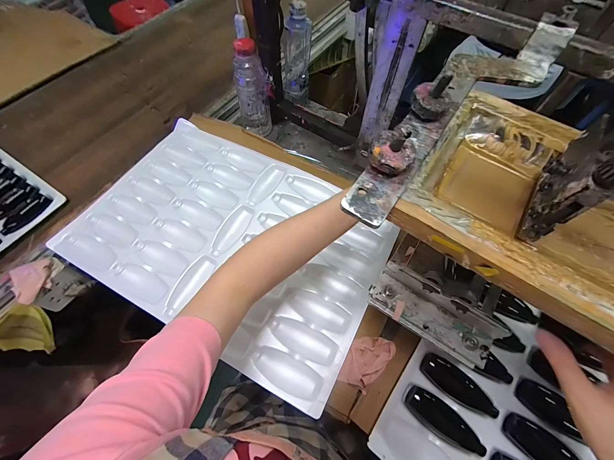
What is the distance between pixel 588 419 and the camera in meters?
0.220

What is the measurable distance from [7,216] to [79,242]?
0.720 feet

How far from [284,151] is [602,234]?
1.760ft

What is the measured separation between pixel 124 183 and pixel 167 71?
0.477 metres

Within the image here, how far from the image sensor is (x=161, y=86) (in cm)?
80.2

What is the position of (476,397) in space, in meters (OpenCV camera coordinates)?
(0.246, 0.244, 0.403)

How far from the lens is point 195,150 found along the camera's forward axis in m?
0.604

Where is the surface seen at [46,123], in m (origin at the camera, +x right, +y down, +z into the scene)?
(-0.678, -0.277, 0.719)

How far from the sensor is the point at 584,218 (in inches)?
8.76

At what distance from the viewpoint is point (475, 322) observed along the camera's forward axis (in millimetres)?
318

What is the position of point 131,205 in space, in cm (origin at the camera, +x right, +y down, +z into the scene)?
(-34.1, -4.6, 53.5)

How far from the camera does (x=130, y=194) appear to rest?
54.9 cm

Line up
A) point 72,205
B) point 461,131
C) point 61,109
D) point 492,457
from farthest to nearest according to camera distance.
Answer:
point 61,109 → point 72,205 → point 492,457 → point 461,131

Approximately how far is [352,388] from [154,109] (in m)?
0.828

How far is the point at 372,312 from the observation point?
0.466 metres

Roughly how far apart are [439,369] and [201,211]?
49.6cm

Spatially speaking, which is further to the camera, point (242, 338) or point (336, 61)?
point (336, 61)

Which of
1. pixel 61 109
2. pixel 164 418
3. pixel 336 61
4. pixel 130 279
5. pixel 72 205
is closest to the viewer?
pixel 164 418

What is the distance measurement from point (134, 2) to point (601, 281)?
6.865ft

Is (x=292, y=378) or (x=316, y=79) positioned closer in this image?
(x=292, y=378)

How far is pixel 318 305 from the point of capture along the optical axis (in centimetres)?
45.9

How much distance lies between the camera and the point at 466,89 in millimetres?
251
